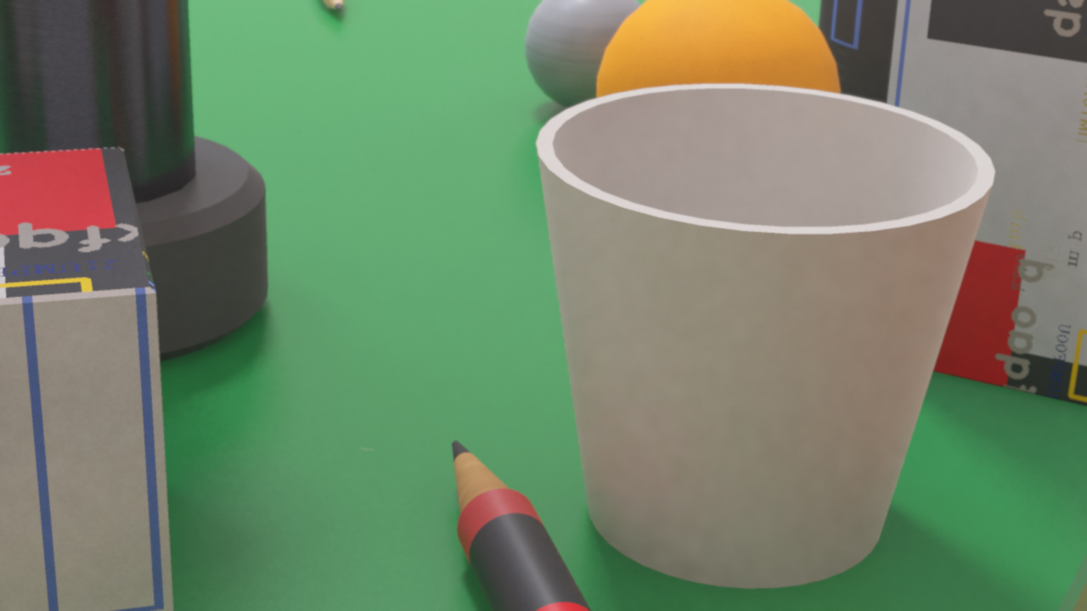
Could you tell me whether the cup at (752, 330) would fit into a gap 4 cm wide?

no

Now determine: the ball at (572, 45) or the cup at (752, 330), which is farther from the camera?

the ball

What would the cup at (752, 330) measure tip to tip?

about 10.3 cm

